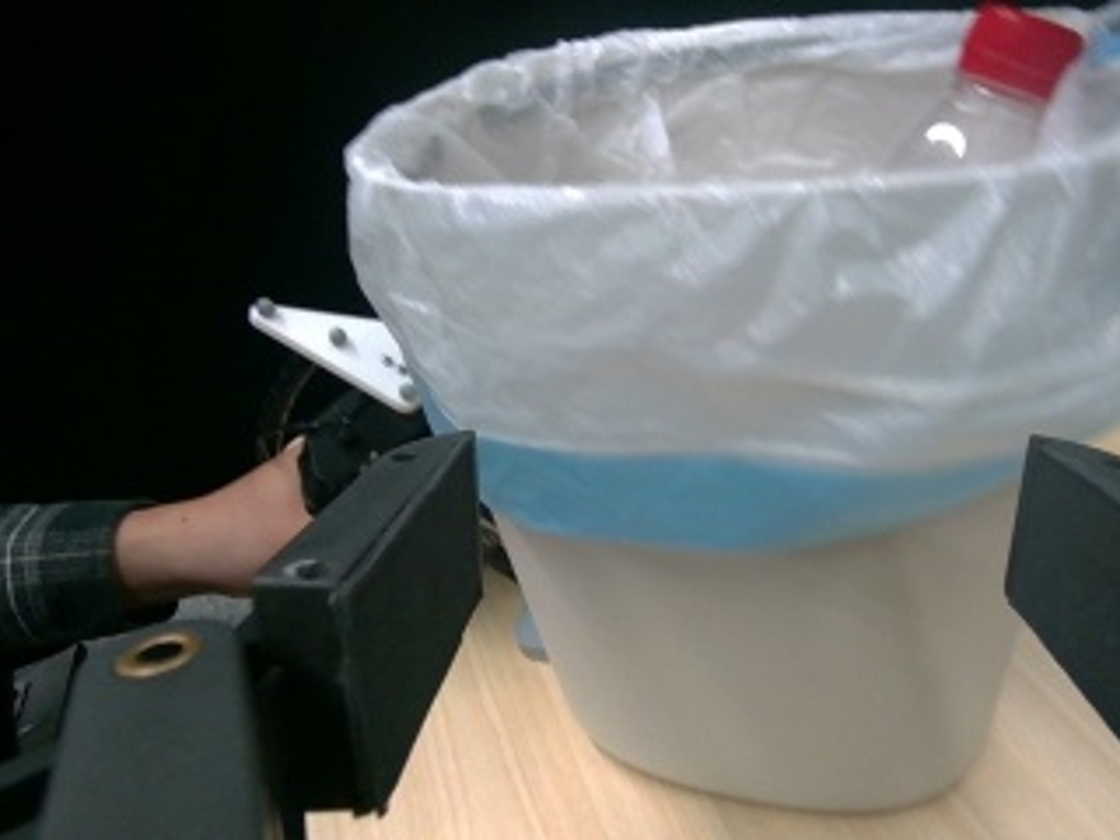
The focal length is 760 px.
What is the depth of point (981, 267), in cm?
13.9
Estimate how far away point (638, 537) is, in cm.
17.4
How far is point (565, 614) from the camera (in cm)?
24.8
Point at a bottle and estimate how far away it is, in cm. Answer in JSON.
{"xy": [1020, 50], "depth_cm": 18.7}
